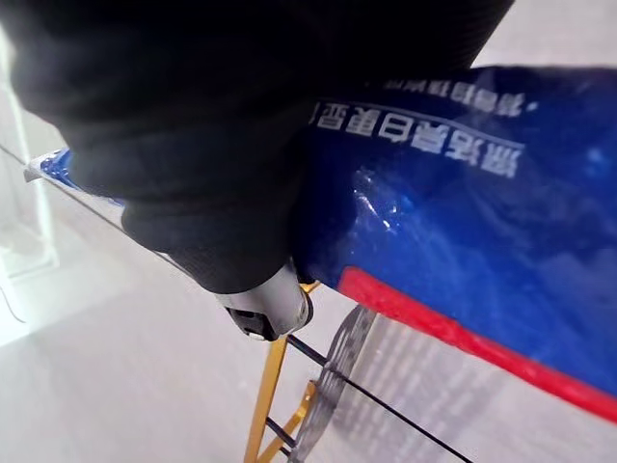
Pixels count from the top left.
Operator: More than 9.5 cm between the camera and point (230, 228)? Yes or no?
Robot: no
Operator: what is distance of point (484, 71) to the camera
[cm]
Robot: 6.1 cm
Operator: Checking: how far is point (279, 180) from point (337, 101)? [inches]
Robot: 1.0 in
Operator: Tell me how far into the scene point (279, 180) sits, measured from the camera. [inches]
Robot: 2.5 in
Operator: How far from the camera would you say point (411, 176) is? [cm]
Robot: 6.4 cm
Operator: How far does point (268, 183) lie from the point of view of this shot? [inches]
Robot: 2.4 in
